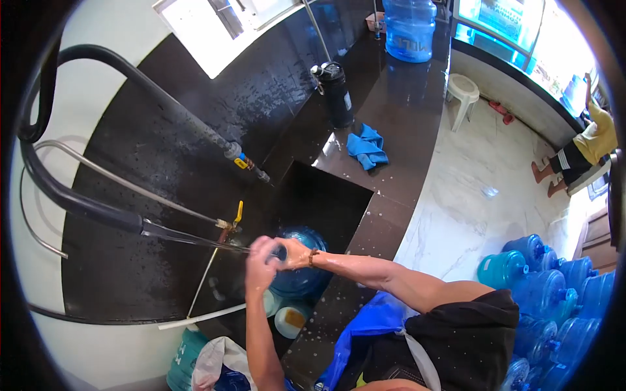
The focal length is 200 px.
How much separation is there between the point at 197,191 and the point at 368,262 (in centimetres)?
54.5

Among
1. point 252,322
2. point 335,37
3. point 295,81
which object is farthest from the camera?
point 335,37

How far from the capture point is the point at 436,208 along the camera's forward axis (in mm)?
1337

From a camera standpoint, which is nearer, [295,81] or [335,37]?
[295,81]

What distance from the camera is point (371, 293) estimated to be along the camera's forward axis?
53.4 cm

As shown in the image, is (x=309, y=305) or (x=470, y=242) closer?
(x=309, y=305)

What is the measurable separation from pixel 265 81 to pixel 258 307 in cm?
69.1

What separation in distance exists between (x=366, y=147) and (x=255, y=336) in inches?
25.02

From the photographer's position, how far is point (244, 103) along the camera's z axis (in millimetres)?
562

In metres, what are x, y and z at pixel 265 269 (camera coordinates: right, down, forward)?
(-0.125, 0.165, 0.449)

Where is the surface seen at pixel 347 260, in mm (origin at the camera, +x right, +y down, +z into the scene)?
(72, 146, 474)

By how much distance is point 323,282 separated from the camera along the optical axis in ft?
1.958

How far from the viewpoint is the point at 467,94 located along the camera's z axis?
3.579ft

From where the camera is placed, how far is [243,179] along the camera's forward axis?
0.725m

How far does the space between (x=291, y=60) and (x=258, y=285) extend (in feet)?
2.545

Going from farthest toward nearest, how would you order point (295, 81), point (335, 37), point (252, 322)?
point (335, 37), point (295, 81), point (252, 322)

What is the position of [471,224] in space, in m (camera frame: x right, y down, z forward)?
(1.201, 0.187, 1.222)

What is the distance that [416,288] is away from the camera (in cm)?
28.5

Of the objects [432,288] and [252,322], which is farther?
[252,322]

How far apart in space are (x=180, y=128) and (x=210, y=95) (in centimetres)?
12.5

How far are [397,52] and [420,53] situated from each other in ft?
0.439

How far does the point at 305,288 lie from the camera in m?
0.628

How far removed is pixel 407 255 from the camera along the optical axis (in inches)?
51.59
